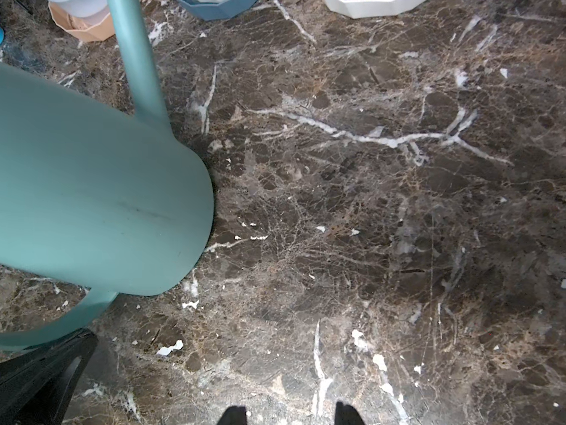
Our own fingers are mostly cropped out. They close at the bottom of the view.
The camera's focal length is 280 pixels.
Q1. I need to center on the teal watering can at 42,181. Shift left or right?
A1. left

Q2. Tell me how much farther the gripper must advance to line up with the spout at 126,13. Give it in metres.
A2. 0.159 m

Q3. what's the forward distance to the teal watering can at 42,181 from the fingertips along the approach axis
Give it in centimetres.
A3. 9.6 cm

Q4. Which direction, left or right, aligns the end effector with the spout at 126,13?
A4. left

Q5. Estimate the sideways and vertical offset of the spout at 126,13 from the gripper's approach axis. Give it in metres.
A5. left by 0.103 m / up by 0.135 m

